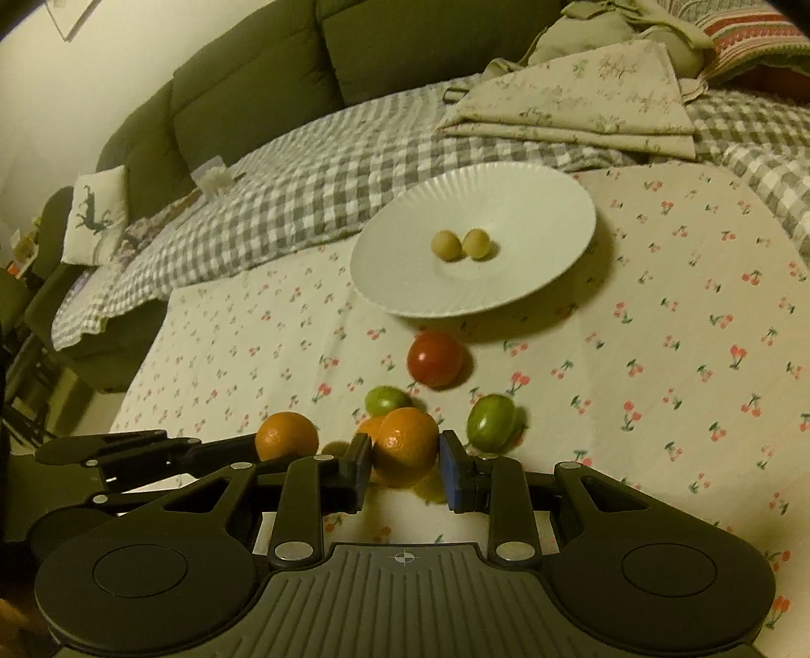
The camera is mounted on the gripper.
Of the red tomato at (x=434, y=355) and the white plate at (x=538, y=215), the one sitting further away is the white plate.
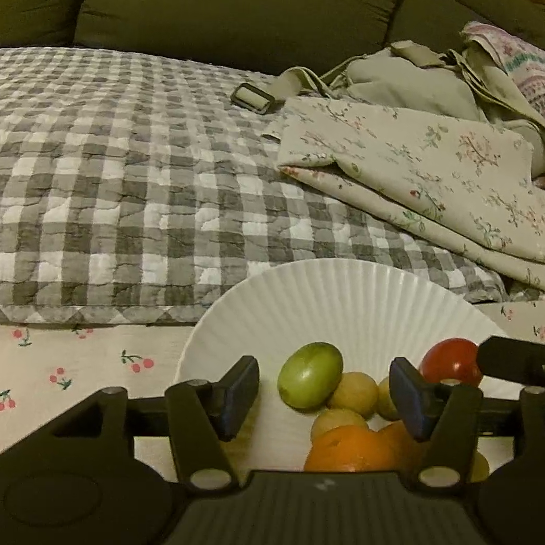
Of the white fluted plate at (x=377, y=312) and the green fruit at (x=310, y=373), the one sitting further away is the white fluted plate.
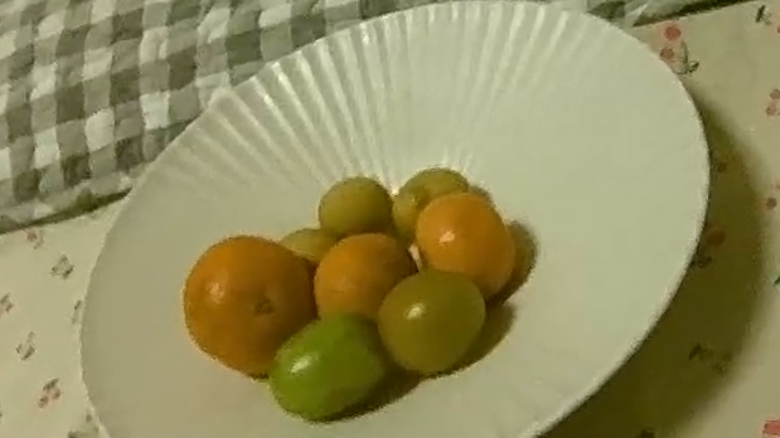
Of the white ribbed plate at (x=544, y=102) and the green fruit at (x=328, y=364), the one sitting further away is the white ribbed plate.
